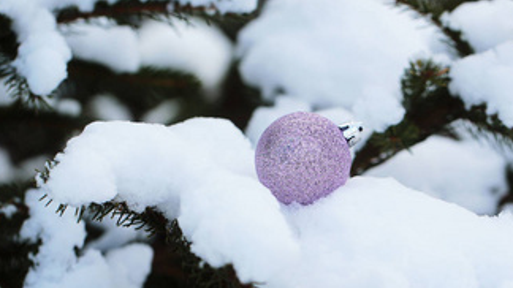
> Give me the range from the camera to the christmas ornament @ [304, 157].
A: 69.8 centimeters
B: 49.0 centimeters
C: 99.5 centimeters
B
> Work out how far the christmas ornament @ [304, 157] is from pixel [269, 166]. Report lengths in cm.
2.2 centimeters.
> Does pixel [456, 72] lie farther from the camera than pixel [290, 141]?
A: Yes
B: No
A
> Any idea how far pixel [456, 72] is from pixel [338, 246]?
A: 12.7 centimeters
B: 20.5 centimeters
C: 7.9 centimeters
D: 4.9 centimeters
B
